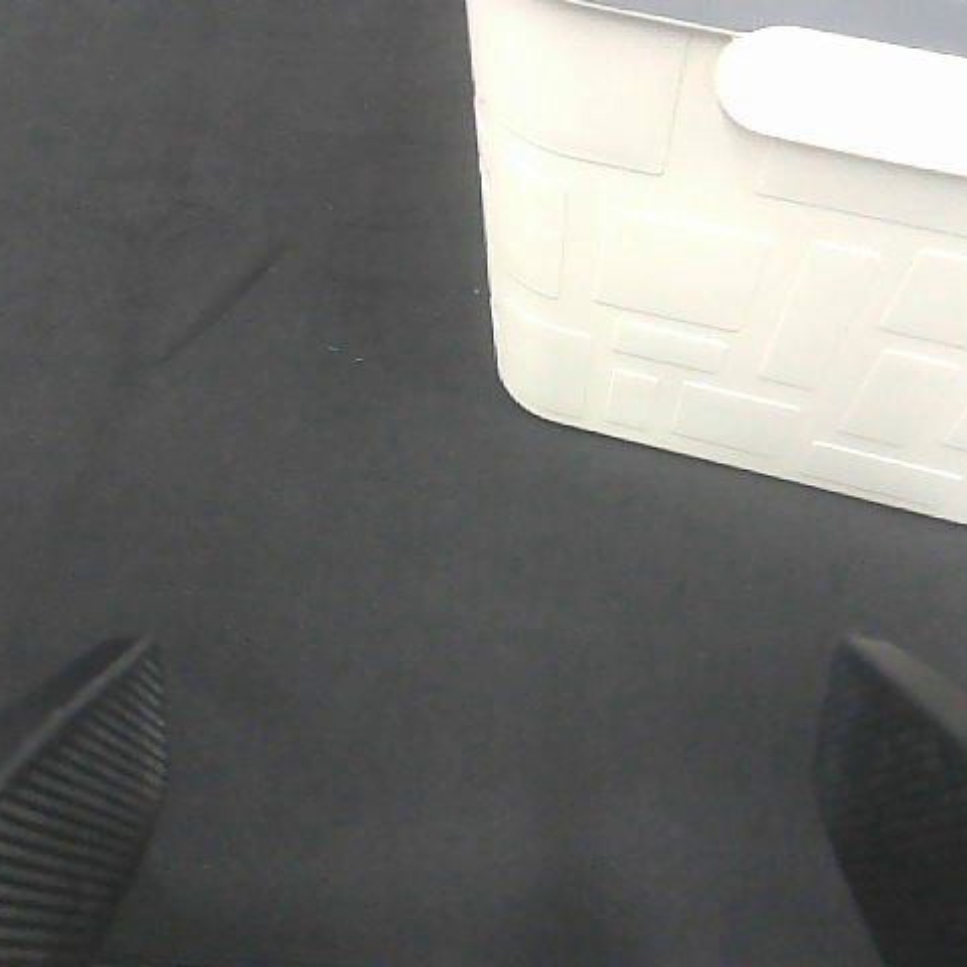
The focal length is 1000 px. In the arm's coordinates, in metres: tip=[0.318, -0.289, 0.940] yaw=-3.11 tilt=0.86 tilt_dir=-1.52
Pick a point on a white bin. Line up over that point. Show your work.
White bin: pixel (796, 283)
Spot straight below the gripper: (497, 881)
Offset right in the picture: about 0.086 m
Offset up in the picture: about 0.146 m
Picture right, in the arm's axes = (cos(yaw), sin(yaw)) = (cos(-3.11), sin(-3.11)) = (-1.000, -0.032)
Picture up, in the arm's axes = (-sin(yaw), cos(yaw)) = (0.032, -1.000)
Move = offset right * picture right + offset up * picture up = 0.086 * (-1.000, -0.032) + 0.146 * (0.032, -1.000) = (-0.081, -0.149) m
Target = tip + move = (0.318, -0.289) + (-0.081, -0.149) = (0.237, -0.438) m
Distance to move = sqrt((-0.081)^2 + (-0.149)^2) = 0.170 m
Lined up before the move (within 0.02 m)? 0.170 >= 0.02, so no
